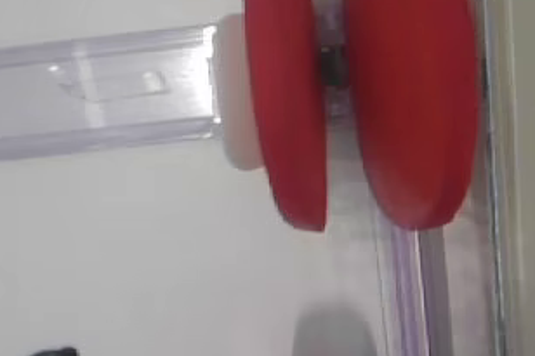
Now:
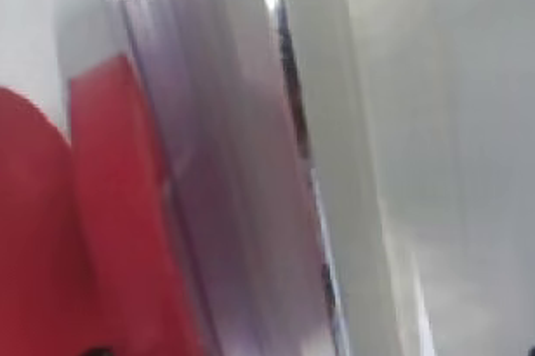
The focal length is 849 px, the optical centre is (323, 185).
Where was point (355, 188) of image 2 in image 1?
[490, 36]
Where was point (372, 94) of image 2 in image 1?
out of view
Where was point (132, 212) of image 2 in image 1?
out of view
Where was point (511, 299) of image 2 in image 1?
out of view
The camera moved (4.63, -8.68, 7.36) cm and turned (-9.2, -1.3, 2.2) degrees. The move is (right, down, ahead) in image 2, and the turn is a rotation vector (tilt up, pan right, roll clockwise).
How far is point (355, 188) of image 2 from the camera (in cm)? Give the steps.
Match in image 1: (490, 36)
Lens distortion: small
With the camera's turn undone = (490, 36) rotated by (9.2, 1.3, -2.2) degrees = (509, -118)
Parallax in y = -118 - 188 = -306 px
Pixels from centre = -118 - 185 = -303 px
Depth = (focal length * move down - pixels from centre * move ahead) / parallax = (849 * (-8.68) - (-303) * 7.36) / (-306) = (-7369.32 - (-2230.08)) / (-306) = -5139.24 / (-306) = 16.8 cm
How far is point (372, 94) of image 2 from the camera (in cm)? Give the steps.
Match in image 1: out of view, so can't triangulate
Estimated depth: about 16.0 cm
